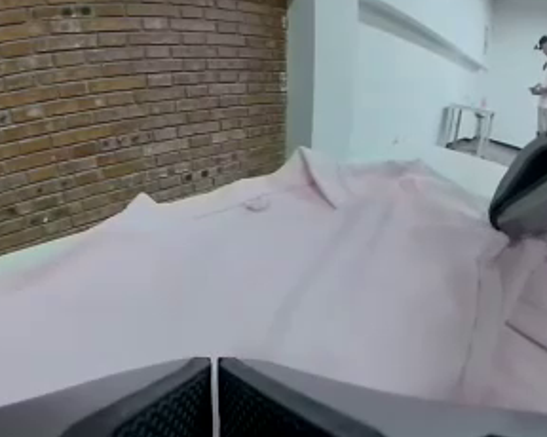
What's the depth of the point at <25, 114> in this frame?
roughly 74.4 centimetres
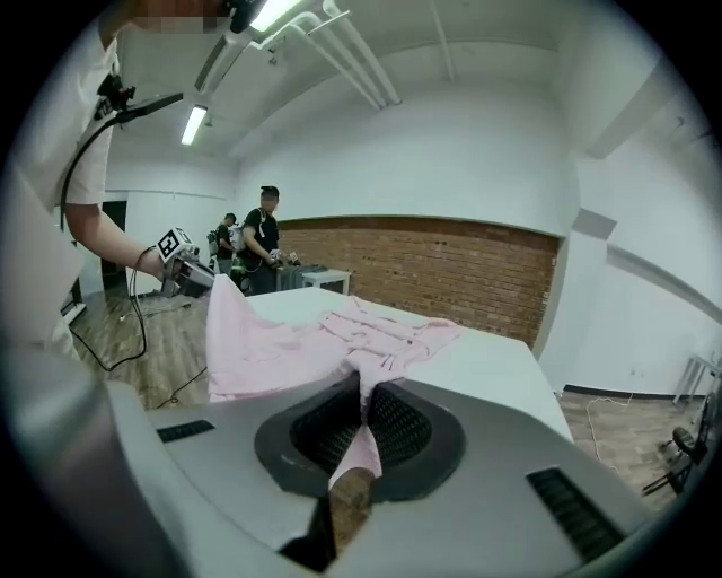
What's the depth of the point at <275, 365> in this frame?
roughly 32.1 centimetres
